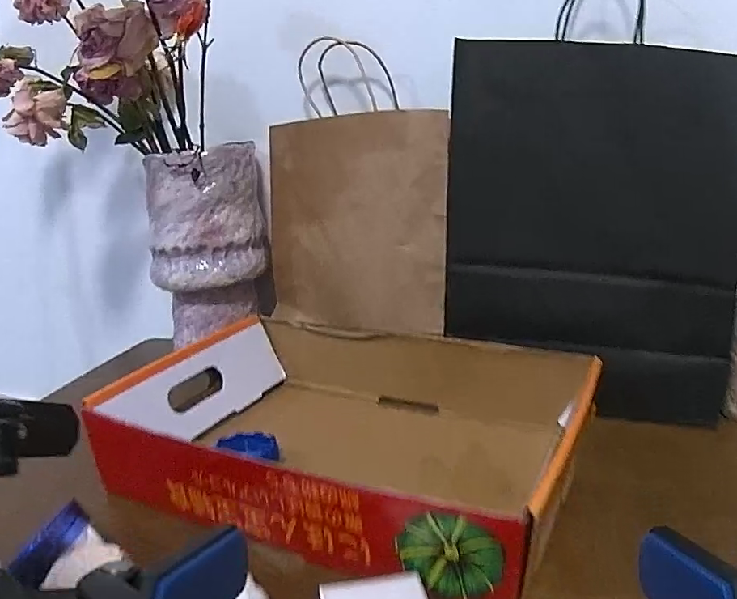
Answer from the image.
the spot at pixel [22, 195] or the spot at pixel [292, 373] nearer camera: The spot at pixel [292, 373].
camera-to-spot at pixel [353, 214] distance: 581 millimeters.
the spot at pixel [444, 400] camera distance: 504 millimeters.
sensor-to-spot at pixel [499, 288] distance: 500 millimeters.
